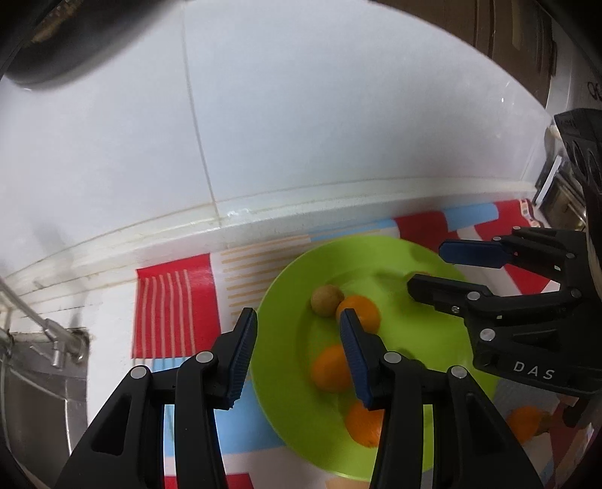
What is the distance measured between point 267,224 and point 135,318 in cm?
15.7

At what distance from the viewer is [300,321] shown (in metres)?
0.18

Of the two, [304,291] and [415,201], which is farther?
[415,201]

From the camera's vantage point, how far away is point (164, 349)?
160 millimetres

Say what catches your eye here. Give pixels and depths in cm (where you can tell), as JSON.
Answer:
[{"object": "faucet", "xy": [56, 338]}, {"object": "white tiled wall", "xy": [301, 112], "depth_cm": 15.8}, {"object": "brown round fruit", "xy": [326, 299], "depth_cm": 17.4}, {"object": "green plate", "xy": [289, 301], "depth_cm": 18.3}, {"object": "mat", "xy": [173, 312], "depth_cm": 18.3}]

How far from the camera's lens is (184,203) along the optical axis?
0.19m

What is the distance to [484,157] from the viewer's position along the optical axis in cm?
23.6

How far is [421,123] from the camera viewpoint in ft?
0.61

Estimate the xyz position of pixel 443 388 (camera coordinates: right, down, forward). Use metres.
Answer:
(0.054, 0.049, 0.063)

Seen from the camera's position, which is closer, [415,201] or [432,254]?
[432,254]

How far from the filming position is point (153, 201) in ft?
0.58

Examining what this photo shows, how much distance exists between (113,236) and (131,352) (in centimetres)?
11.9

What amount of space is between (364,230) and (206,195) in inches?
6.38

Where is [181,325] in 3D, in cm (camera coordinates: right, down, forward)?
(-10.2, 6.2, 17.7)

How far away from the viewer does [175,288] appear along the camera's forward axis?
0.20 meters

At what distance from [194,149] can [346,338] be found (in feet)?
0.56

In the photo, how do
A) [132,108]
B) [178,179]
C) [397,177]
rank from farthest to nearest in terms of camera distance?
[397,177]
[178,179]
[132,108]

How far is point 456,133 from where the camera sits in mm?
199
